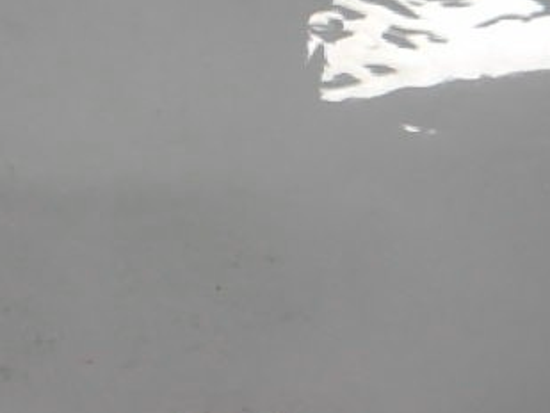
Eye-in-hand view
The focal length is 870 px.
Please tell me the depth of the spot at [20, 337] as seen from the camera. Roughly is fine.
0.16 metres.
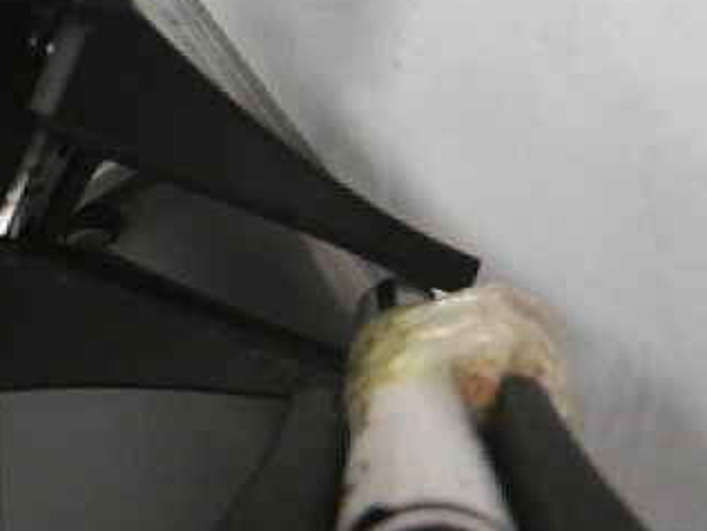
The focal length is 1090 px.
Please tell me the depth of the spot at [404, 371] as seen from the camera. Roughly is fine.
0.12 metres.
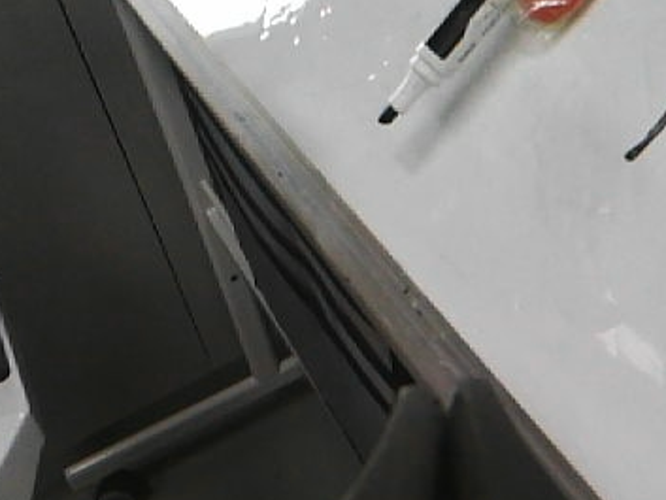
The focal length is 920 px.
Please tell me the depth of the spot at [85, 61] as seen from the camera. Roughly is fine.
1.10 metres.
